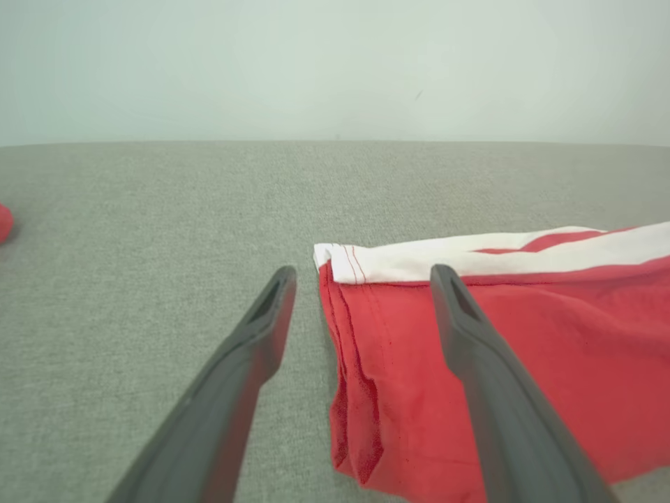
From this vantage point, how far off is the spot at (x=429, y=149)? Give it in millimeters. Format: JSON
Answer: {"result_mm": 375}
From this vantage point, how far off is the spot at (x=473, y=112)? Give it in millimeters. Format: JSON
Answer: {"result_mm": 557}
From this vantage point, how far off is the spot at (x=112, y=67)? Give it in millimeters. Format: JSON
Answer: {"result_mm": 441}
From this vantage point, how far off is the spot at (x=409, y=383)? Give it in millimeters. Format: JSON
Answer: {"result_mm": 154}
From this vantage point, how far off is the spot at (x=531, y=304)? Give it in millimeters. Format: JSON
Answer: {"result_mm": 188}
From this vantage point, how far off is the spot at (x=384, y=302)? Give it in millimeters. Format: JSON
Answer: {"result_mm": 189}
